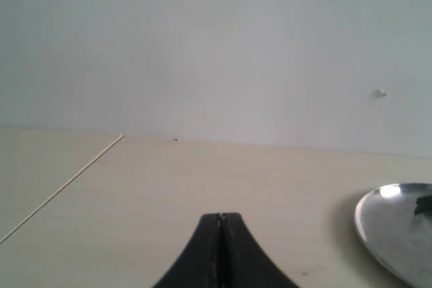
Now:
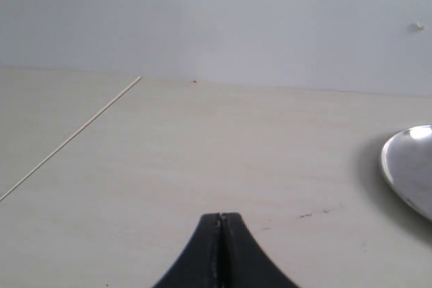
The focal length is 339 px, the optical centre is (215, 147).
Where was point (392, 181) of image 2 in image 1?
[366, 240]
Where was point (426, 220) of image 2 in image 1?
[401, 281]
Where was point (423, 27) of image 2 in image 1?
[386, 94]
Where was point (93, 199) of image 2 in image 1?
[69, 265]
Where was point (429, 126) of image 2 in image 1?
[397, 185]
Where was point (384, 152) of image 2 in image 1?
[358, 211]
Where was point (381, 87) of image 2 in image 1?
[351, 146]
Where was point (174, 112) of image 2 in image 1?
[155, 170]
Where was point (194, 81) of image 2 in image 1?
[176, 139]
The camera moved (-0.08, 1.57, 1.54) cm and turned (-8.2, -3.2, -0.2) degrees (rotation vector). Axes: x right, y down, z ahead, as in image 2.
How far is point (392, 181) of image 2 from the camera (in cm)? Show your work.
Same point in image 1: (366, 240)
Lens distortion: small
With the camera's turn undone = (366, 240) rotated by (8.2, 3.2, 0.2) degrees = (384, 192)
Shift in y = 192 - 181 = 11 px
Pixels from centre = 192 - 147 = 45 px
Depth = (focal length * move down - pixels from centre * move ahead) / shift = (339 * 1.57 - 45 * 1.54) / 11 = (532.23 - 69.3) / 11 = 462.93 / 11 = 42.1 cm
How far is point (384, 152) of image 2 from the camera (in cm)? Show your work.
Same point in image 1: (358, 211)
Lens distortion: small
With the camera's turn undone = (358, 211) rotated by (8.2, 3.2, 0.2) degrees = (378, 163)
Shift in y = 163 - 152 = 11 px
Pixels from centre = 163 - 147 = 16 px
Depth = (focal length * move down - pixels from centre * move ahead) / shift = (339 * 1.57 - 16 * 1.54) / 11 = (532.23 - 24.64) / 11 = 507.59 / 11 = 46.1 cm
